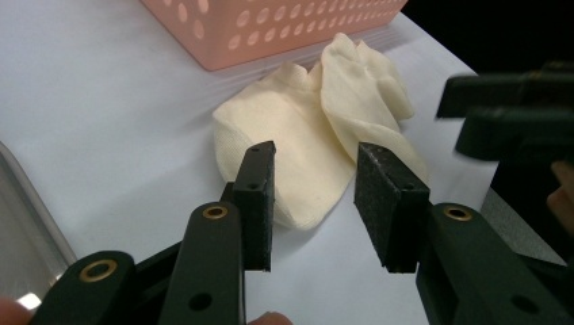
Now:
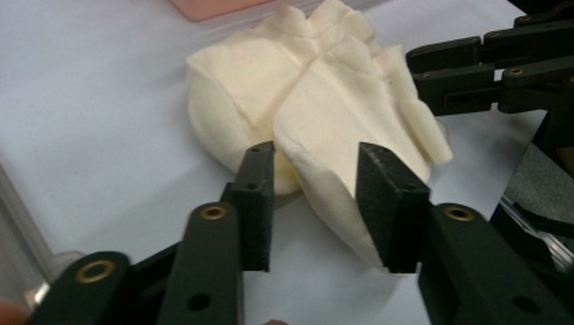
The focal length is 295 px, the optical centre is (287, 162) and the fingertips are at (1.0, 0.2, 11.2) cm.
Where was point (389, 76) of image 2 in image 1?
[376, 121]
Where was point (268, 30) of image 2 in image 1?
[275, 83]
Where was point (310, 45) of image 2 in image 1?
[312, 97]
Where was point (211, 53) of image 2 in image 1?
[230, 107]
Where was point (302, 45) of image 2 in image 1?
[305, 97]
